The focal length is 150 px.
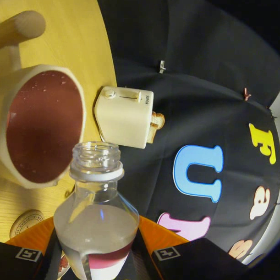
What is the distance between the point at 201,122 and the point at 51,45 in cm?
82.8

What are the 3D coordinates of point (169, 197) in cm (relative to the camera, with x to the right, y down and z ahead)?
(15.1, 29.3, 63.6)

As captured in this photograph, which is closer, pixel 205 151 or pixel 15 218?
pixel 15 218

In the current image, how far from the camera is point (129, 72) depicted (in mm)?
969

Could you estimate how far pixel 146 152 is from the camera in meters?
0.729

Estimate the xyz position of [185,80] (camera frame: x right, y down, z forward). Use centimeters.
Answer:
(35.1, -48.0, 95.7)

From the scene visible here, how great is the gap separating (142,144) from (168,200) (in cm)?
34.9

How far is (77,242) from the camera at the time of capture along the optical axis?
67 millimetres

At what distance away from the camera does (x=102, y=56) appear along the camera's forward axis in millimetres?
442

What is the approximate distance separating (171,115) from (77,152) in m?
0.807

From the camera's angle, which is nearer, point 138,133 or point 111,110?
point 111,110

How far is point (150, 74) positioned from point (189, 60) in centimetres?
31.3

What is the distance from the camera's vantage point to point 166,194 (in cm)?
64.2

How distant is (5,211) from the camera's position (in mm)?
115

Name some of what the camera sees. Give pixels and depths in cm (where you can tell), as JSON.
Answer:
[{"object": "cream cup", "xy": [17, 124]}, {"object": "booth wall", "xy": [195, 73], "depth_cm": 92.6}, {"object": "cream toaster", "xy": [124, 117], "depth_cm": 38.8}, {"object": "clear bottle", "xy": [95, 215]}]

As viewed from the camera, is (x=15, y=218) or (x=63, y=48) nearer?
(x=15, y=218)

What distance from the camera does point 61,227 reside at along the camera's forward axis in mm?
73

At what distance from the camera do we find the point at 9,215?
0.121m
